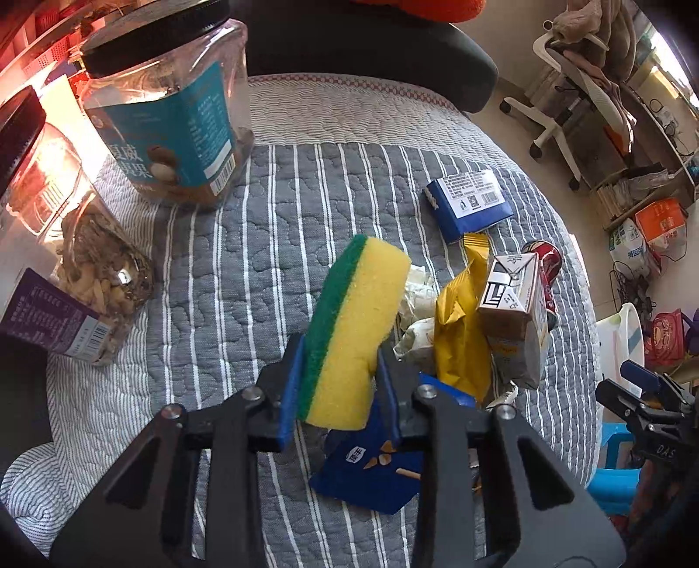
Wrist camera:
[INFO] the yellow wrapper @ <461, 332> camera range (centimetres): 14.5
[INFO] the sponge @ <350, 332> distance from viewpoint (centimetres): 11.5
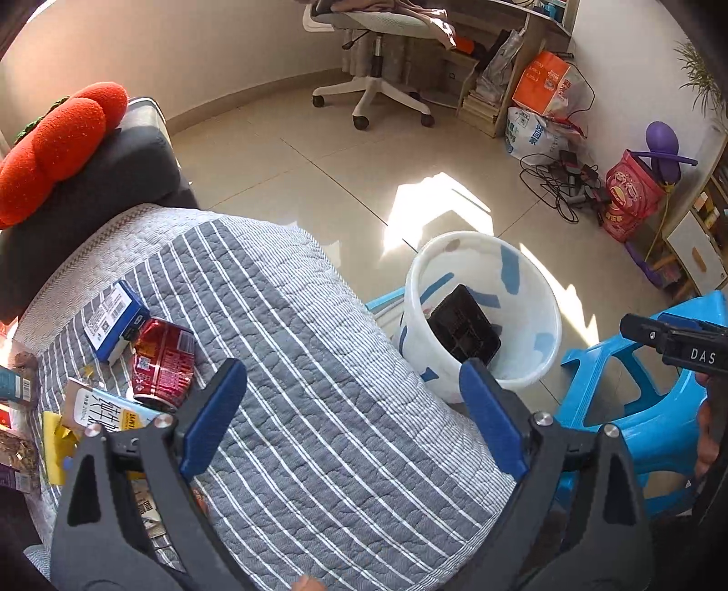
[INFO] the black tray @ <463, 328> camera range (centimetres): 35.9
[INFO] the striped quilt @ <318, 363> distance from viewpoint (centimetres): 25.6
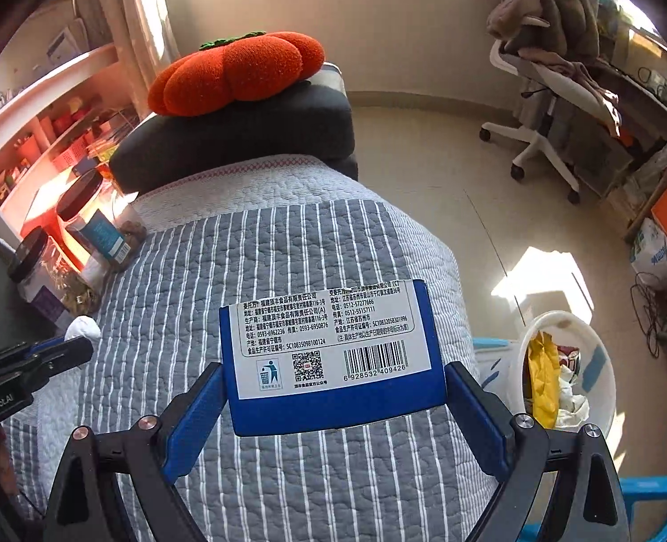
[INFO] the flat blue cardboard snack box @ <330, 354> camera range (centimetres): 10.0
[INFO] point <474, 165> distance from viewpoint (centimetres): 95.0
